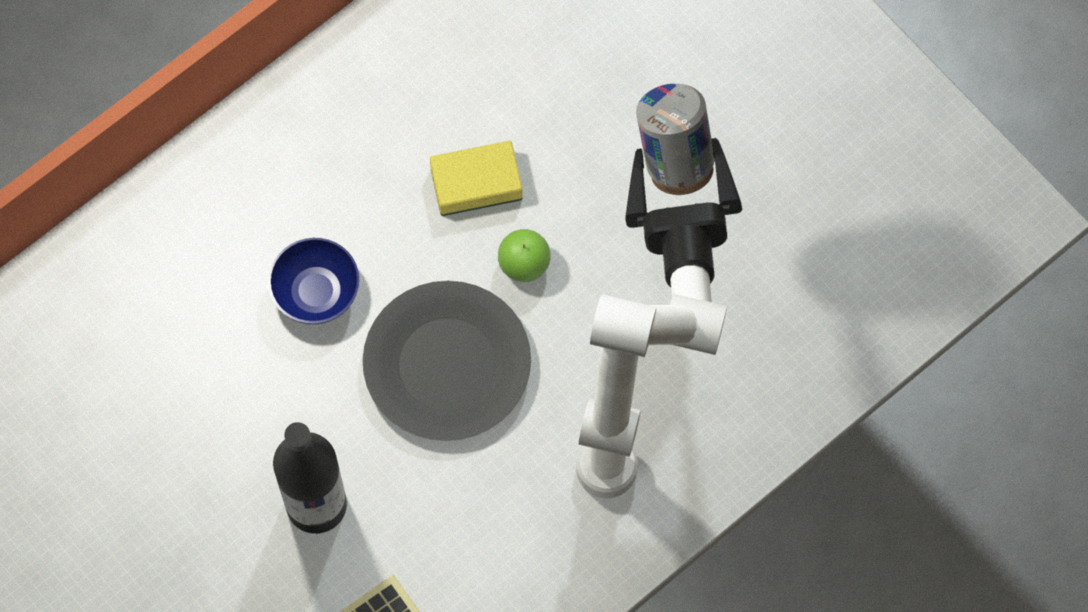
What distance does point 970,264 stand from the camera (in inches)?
148.87

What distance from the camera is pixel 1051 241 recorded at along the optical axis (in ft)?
12.438

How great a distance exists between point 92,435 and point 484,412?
1.612ft

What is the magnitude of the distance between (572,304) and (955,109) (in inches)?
22.28

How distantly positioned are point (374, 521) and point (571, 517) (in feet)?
0.799

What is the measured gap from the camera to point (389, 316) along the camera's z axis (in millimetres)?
3741

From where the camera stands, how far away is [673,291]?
3389 millimetres

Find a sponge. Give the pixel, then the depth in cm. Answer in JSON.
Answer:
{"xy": [476, 178], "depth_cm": 377.8}

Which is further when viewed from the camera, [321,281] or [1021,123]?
[1021,123]

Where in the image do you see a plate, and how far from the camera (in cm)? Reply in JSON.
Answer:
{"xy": [446, 360], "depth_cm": 373.5}

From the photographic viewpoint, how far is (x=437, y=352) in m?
3.738

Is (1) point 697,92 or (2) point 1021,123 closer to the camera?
(1) point 697,92

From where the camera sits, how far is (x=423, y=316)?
375.0 cm

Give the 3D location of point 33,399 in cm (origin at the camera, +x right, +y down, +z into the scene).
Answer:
(-64.0, 11.8, 372.2)

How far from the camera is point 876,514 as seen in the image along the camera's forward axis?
171.02 inches

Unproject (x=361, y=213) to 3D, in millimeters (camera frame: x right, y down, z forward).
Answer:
(-234, -119, 3804)

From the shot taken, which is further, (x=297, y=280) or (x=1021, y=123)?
(x=1021, y=123)

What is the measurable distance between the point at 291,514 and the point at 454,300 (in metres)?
0.352

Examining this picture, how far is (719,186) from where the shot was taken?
3.483m
